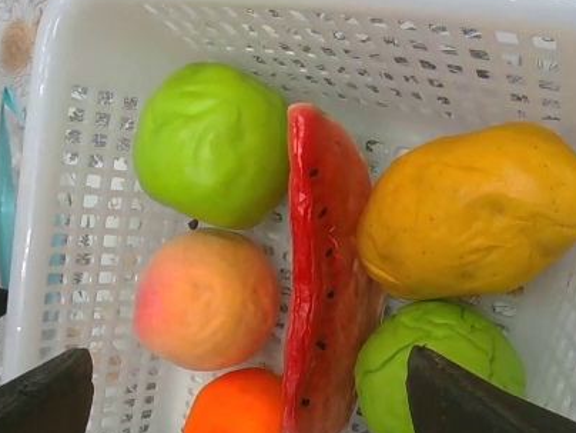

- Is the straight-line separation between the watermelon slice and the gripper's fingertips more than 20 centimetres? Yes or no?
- No.
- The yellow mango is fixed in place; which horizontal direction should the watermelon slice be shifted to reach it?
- Right.
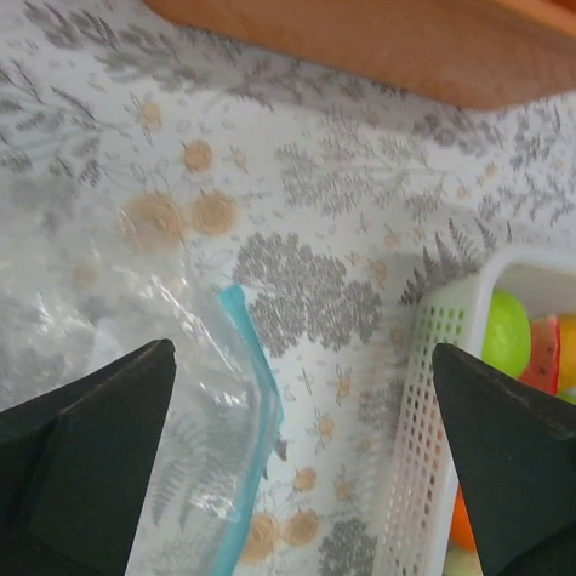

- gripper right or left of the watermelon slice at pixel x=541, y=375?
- Left.
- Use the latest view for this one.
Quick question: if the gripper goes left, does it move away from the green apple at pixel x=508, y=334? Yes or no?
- Yes.
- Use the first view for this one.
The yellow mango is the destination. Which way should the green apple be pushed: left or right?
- Right.
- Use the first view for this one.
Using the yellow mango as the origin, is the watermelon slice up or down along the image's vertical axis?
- Down.
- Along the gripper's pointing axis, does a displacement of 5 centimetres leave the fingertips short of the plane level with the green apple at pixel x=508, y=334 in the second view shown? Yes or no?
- Yes.
